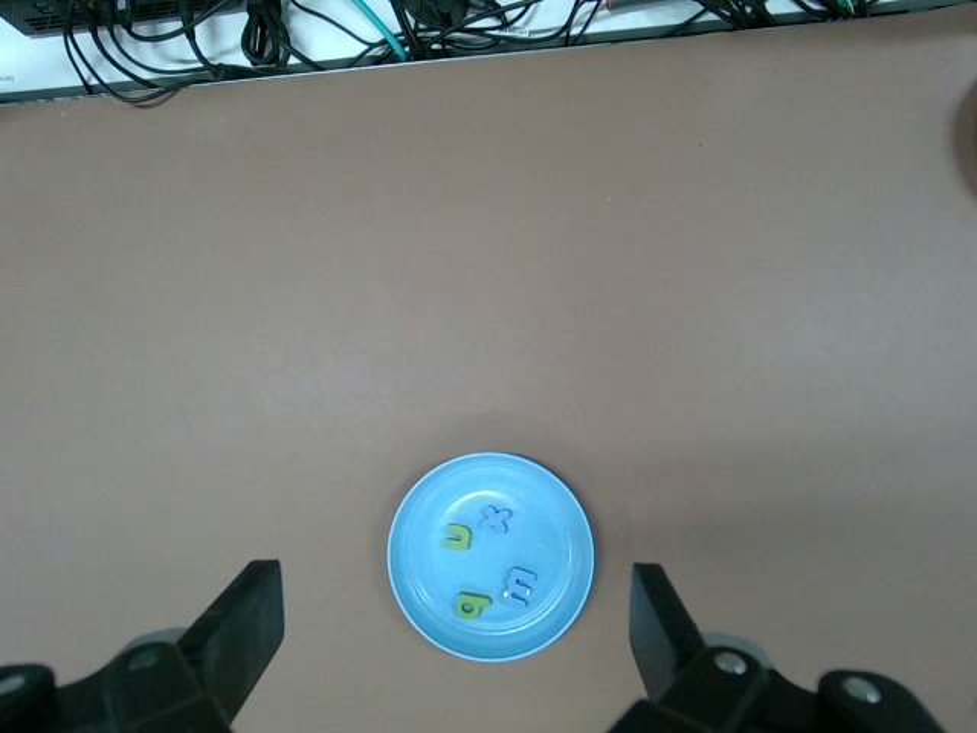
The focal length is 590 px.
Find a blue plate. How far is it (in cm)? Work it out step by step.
Location: (420, 535)
Edge pixels: (490, 452), (490, 661)
Size in the image = 661 - 452 = 209 px
Real size ~ 20.0 cm
Depth = focal length * real size / size in the image = 590 * 20.0 / 209 = 56.5 cm
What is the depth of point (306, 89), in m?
0.635
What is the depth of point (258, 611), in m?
0.136
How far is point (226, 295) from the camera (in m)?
0.624
